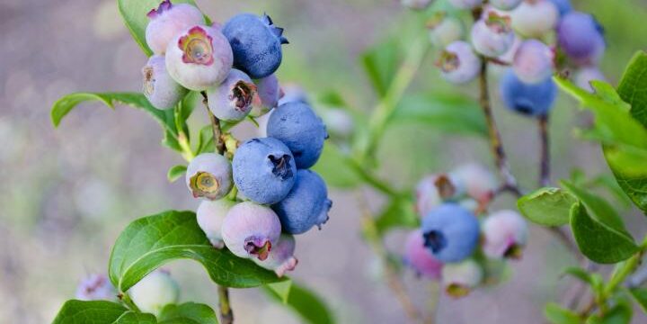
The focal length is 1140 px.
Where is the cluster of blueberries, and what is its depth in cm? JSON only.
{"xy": [462, 229], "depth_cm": 26.7}
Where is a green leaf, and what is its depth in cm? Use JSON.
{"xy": [177, 245], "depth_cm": 22.0}
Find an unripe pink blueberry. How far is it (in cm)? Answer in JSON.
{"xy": [199, 58], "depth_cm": 20.1}
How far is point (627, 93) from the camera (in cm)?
20.8
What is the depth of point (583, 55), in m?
0.277
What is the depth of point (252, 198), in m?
0.208
